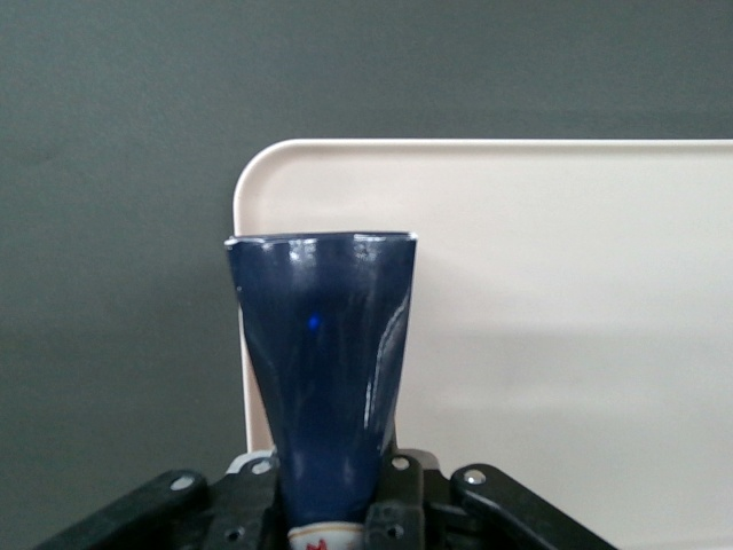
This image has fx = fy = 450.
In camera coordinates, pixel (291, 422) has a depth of 3.9 in.
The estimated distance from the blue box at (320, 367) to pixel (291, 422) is 0.6 in.
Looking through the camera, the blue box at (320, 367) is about 3.9 in away.
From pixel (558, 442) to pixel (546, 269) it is 4.1 in.
